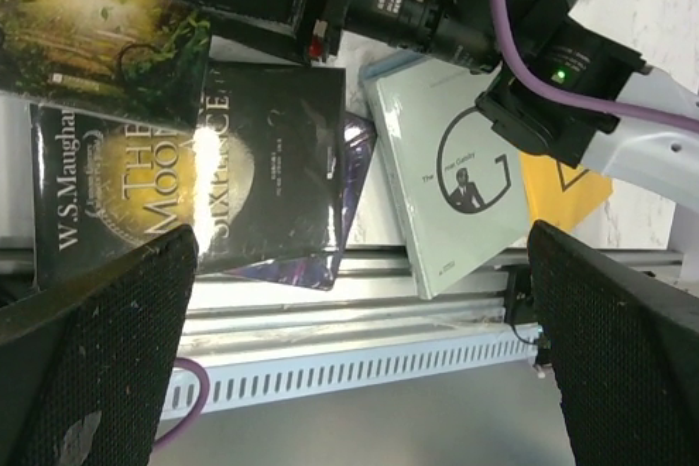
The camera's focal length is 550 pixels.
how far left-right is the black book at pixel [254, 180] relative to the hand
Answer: 7.8 cm to the left.
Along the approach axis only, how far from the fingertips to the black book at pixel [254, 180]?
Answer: About 16.5 cm.
